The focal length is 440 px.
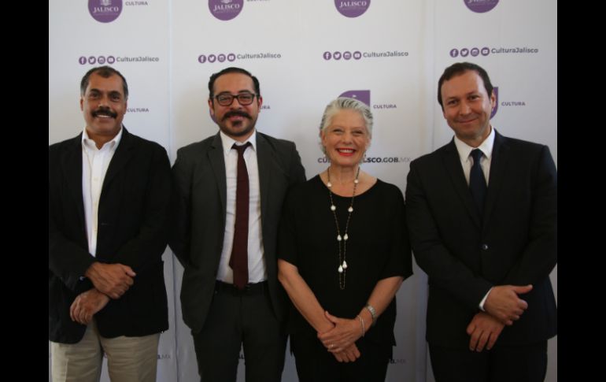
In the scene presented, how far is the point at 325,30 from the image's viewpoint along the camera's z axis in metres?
2.90

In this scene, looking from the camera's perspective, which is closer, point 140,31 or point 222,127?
point 222,127

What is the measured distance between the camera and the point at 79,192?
7.18 ft

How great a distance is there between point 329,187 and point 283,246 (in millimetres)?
372

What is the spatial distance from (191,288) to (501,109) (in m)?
2.24

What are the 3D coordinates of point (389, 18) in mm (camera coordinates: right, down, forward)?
(577, -1143, 2885)

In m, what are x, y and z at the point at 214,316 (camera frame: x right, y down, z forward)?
(-0.46, 0.65, 2.26)

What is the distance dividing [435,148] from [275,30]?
133 centimetres

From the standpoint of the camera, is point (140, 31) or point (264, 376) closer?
point (264, 376)

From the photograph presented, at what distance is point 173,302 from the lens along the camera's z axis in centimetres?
302

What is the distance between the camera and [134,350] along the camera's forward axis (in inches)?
87.4

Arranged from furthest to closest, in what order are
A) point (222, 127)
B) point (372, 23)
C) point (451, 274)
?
point (372, 23)
point (222, 127)
point (451, 274)

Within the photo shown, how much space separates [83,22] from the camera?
119 inches

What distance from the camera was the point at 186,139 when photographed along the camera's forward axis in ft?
9.87

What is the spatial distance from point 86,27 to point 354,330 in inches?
106

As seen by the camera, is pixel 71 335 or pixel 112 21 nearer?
pixel 71 335

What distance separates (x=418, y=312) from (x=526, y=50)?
1863 mm

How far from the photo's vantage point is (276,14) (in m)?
2.92

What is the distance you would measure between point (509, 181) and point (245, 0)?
80.9 inches

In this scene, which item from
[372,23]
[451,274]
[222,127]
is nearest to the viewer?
[451,274]

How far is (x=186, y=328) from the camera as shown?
303 cm

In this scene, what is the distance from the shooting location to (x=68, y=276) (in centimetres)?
206

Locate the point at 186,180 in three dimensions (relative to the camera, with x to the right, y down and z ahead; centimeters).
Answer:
(-63, -6, 235)
